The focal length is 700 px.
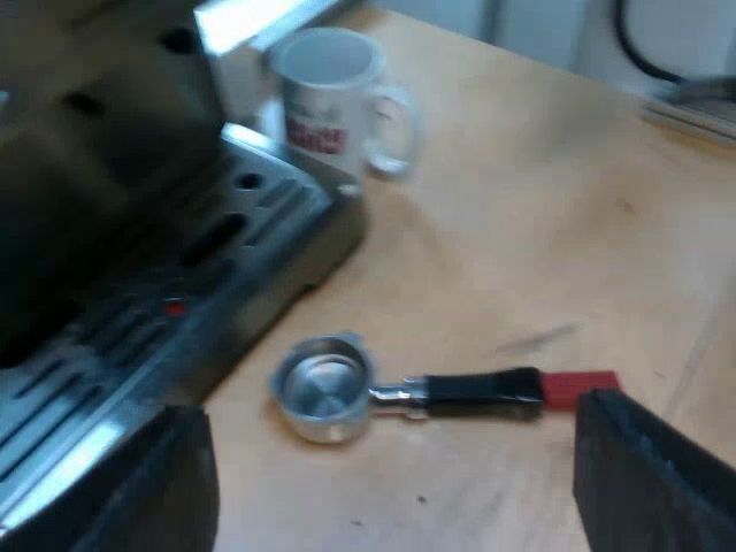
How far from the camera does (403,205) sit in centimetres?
55.9

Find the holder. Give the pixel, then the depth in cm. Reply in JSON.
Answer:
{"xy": [345, 391], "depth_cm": 42.3}

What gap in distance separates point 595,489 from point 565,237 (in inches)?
17.57

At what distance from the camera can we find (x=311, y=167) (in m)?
0.50

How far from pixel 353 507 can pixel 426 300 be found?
0.16 m

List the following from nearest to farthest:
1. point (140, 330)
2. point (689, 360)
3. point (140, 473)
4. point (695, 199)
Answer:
point (140, 473) → point (140, 330) → point (689, 360) → point (695, 199)

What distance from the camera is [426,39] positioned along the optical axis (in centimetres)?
72.1

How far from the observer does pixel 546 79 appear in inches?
26.58

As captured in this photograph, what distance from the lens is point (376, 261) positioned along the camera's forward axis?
1.703 feet

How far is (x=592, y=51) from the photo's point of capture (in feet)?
2.25

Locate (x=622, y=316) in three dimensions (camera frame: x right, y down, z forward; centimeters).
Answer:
(17.0, 1.6, 48.6)

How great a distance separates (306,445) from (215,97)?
26.3 centimetres

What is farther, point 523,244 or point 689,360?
point 523,244

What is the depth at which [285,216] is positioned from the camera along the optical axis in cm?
46.5

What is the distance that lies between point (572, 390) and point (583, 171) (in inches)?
9.43

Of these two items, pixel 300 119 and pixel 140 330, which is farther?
pixel 300 119

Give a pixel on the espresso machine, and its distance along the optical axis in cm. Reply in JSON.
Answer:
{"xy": [127, 161], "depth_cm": 46.6}

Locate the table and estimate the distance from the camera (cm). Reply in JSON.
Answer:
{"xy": [518, 230], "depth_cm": 54.1}

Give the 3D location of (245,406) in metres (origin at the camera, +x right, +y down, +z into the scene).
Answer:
(-0.082, 0.071, 0.438)

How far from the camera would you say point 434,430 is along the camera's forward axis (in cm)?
42.8

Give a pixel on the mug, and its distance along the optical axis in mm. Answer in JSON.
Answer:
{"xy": [334, 98], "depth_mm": 506}
